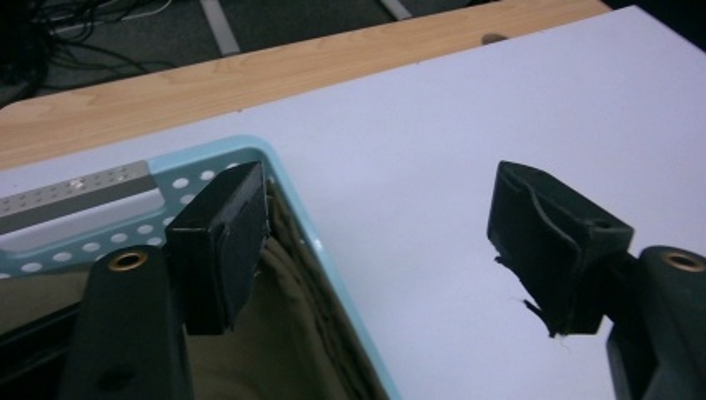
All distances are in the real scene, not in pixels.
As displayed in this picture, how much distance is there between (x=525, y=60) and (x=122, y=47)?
1.441 meters

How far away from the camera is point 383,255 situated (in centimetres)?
27.5

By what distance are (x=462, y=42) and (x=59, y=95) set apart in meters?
0.447

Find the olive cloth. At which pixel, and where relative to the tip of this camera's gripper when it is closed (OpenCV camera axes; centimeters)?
(287, 332), offset (-5.1, 8.1, 11.6)

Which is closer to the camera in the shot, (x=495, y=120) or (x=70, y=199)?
(x=70, y=199)

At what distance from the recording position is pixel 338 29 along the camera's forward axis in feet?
4.984

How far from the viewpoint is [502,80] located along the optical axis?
0.404 meters

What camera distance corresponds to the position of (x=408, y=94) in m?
0.371

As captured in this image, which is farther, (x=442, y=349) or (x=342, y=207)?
(x=342, y=207)

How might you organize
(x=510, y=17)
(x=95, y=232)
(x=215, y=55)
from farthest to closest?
(x=215, y=55), (x=510, y=17), (x=95, y=232)

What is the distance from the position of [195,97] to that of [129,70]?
1.168 meters

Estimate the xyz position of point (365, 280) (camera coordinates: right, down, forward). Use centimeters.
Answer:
(0.9, 5.8, 26.2)

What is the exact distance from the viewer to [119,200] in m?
0.214

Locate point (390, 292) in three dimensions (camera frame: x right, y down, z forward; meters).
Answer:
(0.027, 0.066, 0.260)

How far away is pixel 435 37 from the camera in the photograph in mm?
459

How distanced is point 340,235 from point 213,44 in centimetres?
138.0

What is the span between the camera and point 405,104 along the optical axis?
364mm

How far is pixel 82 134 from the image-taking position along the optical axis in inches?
12.57
